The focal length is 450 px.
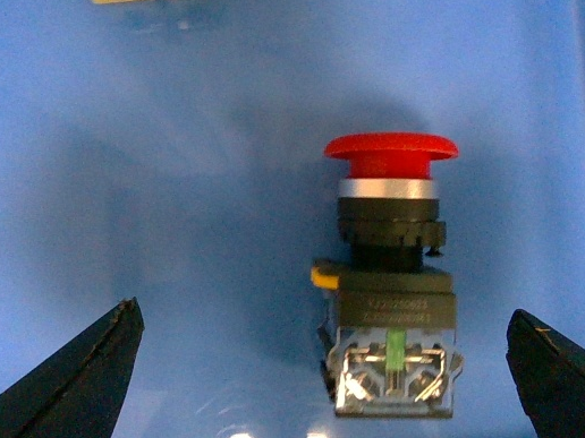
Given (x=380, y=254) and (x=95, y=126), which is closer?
(x=380, y=254)

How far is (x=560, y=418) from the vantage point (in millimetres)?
85

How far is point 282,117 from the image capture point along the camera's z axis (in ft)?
0.528

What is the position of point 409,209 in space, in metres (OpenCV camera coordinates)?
(0.032, -0.003, 0.124)

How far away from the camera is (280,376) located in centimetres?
15.7

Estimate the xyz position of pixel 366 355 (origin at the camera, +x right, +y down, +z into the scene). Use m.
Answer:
(0.019, 0.036, 0.119)

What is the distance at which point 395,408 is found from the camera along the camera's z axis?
11.9 centimetres

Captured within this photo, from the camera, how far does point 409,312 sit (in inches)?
4.66

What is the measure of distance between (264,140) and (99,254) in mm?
70

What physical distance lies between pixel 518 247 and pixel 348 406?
3.44 inches

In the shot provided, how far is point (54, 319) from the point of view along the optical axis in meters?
0.153

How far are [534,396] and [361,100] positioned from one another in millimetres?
107

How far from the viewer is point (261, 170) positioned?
159 mm

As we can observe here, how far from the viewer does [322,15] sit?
162 millimetres

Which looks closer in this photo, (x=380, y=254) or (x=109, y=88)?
(x=380, y=254)

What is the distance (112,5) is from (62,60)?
27 mm
